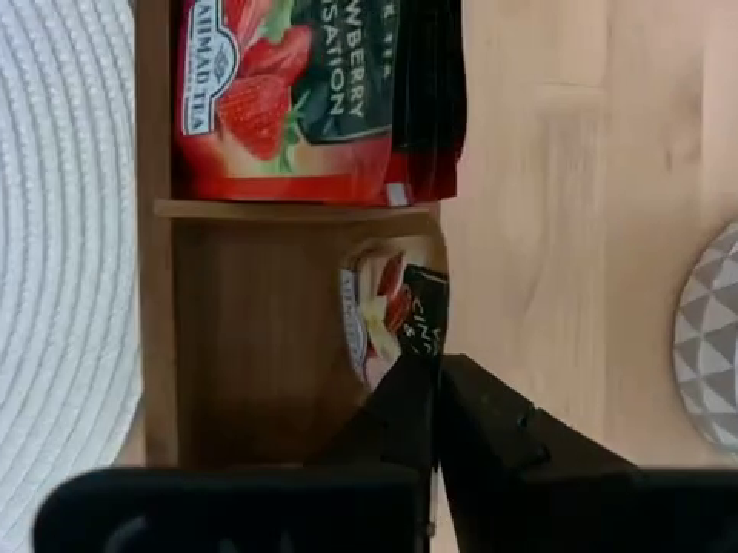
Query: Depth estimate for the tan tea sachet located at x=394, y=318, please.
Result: 11.7 centimetres
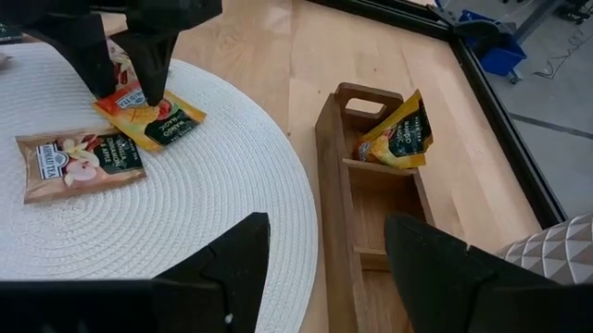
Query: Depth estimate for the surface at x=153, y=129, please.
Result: 26.7 centimetres
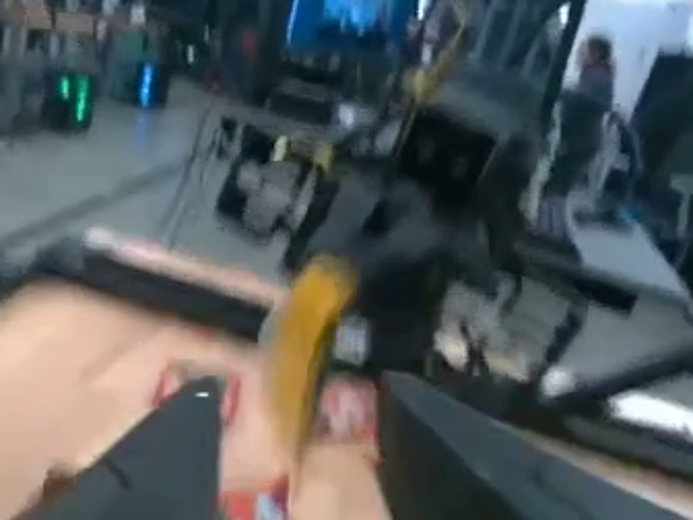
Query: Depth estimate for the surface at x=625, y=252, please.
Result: 120.8 centimetres
